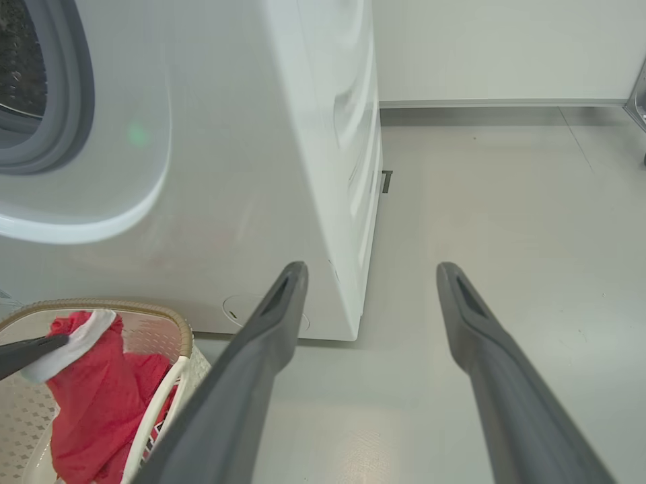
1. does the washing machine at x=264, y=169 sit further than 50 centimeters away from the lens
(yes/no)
No
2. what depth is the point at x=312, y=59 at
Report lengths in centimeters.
25.3 centimeters
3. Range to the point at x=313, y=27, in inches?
10.1 inches
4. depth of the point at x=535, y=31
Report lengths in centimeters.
63.9 centimeters
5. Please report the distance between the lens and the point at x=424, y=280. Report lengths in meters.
0.530 meters
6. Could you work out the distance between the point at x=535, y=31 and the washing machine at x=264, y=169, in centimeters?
71.1 centimeters
